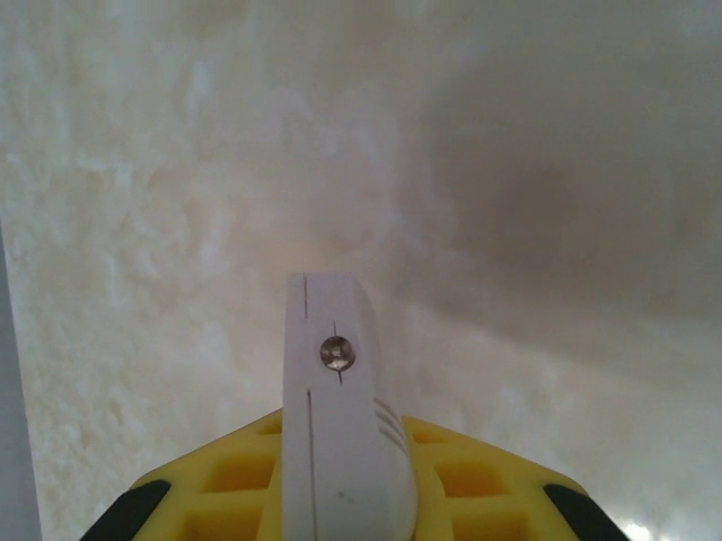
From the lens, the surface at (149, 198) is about 178mm away.
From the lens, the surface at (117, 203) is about 190mm away.
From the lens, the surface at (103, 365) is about 224mm away.
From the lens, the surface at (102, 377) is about 227mm away.
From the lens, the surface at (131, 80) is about 170mm away.
